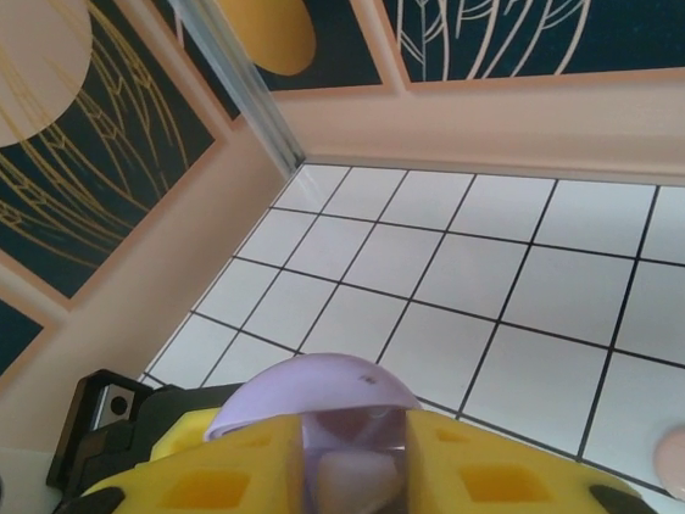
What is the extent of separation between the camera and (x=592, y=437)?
0.371 meters

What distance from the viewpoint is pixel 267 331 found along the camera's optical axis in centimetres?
58.6

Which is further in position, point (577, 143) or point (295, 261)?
point (295, 261)

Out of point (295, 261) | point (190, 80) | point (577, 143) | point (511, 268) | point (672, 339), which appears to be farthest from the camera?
point (190, 80)

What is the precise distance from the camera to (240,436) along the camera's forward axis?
7.9cm

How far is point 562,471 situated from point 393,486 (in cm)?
3.6

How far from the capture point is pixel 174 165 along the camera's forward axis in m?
0.694

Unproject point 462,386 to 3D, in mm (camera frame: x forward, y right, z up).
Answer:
(441, 111, -120)

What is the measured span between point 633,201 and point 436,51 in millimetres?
267

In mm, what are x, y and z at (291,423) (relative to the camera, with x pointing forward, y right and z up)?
(85, -9, -29)

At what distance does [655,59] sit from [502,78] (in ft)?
0.476

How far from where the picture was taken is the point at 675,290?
1.367 feet

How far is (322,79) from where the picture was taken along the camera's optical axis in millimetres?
676

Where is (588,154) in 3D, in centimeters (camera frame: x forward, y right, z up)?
(54.5, 28.0, 11.7)

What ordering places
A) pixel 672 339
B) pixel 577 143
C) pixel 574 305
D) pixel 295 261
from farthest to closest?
pixel 295 261, pixel 577 143, pixel 574 305, pixel 672 339

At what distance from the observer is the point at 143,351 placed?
0.665 metres

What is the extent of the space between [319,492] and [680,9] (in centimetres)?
48.6

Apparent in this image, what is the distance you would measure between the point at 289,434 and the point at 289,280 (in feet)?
1.813

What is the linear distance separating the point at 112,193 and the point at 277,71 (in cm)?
29.2

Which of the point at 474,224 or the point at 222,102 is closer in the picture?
the point at 474,224

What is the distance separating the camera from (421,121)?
0.642 metres

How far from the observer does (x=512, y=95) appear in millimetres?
540

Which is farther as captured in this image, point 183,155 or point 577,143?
point 183,155
